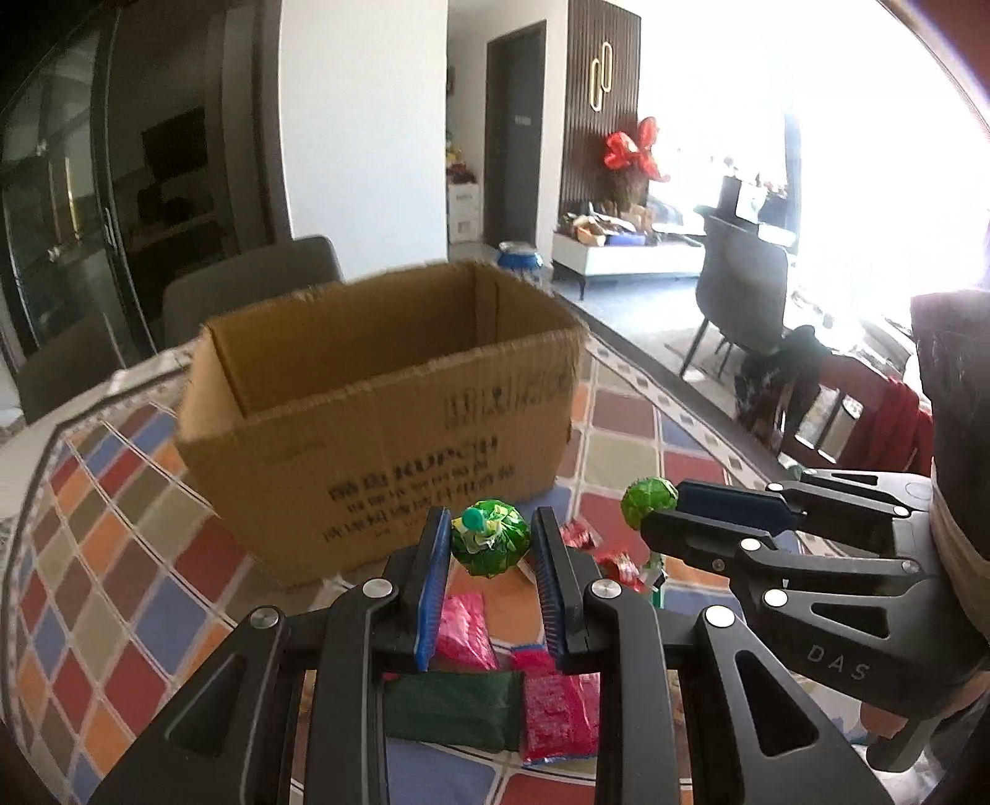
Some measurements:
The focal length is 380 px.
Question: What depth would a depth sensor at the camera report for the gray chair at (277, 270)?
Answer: Approx. 58.0 cm

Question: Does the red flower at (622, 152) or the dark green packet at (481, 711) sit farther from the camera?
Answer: The red flower

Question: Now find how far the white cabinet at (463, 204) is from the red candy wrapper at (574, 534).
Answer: Approx. 357.1 cm

